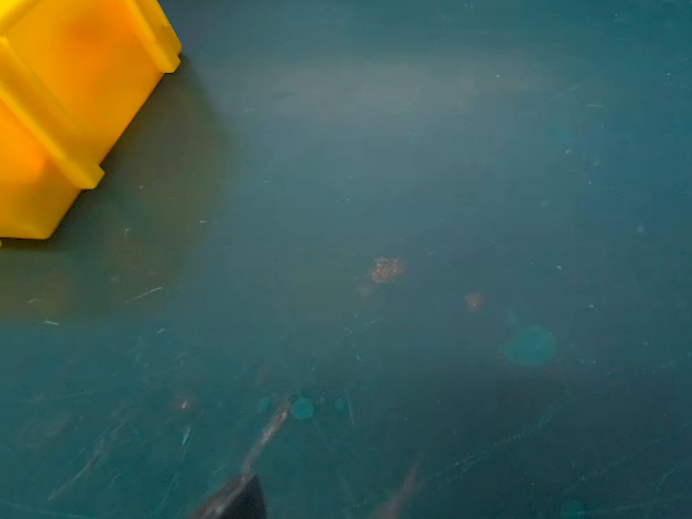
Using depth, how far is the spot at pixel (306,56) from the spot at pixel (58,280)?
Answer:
16.9 centimeters
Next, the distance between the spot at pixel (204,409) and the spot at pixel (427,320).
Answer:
8.5 centimeters
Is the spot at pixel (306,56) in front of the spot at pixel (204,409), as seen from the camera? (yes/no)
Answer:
no
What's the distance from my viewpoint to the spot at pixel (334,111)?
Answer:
27.0 centimeters
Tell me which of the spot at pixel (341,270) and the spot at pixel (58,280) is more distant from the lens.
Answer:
the spot at pixel (58,280)
